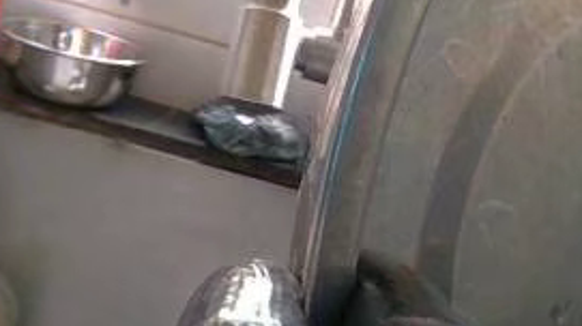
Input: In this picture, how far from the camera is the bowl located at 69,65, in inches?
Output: 19.2 inches.
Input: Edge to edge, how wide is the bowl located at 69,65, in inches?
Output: 3.0 inches.
